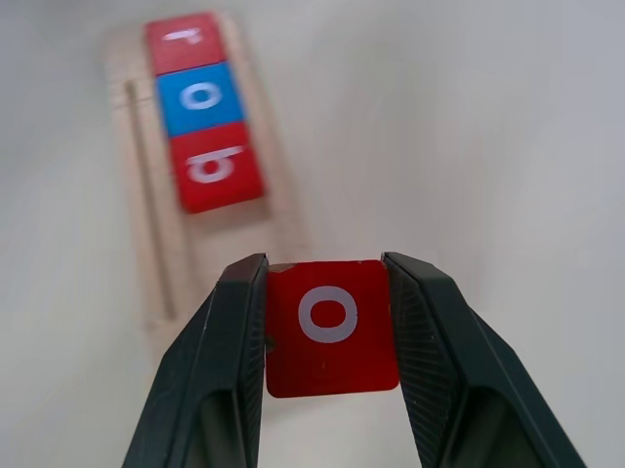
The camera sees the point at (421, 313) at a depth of 7 cm.
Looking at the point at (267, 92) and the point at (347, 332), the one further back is the point at (267, 92).
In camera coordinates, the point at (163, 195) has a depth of 15 cm.
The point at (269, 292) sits 10 cm from the camera.
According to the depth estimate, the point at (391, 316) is 10 cm from the camera.
